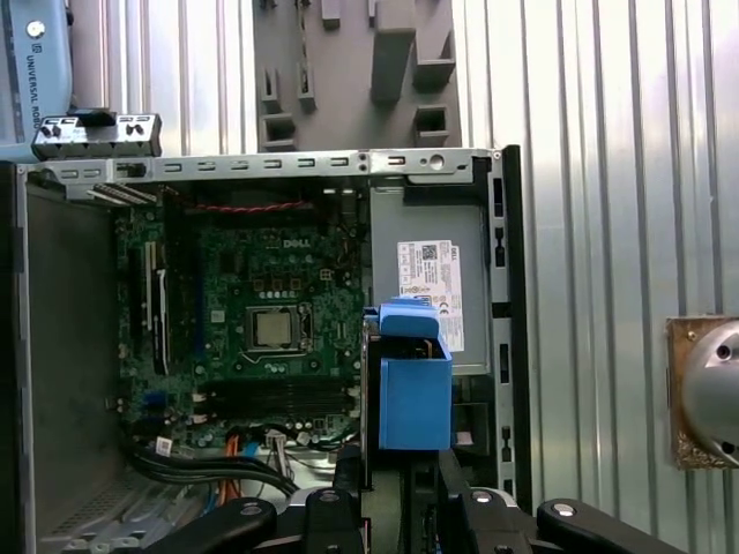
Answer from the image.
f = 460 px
The distance between the lens and the point at (238, 129) is 47.2 centimetres.
From the viewpoint of this photo, the point at (228, 96) is 47.2 centimetres away.
The image puts the grey boxy power supply seen at (416, 218) at a depth of 31.7 centimetres.
Seen from the camera, the point at (527, 193) lies at a depth of 47.8 centimetres.
The point at (262, 284) lies at roughly 44.8 centimetres from the camera.
The grey boxy power supply seen at (416, 218) lies at a distance from the point at (698, 507) of about 45.2 centimetres.
Seen from the camera, the point at (698, 507) lies at a depth of 47.7 centimetres.
In this image, the depth of the point at (203, 67) is roughly 47.2 centimetres.
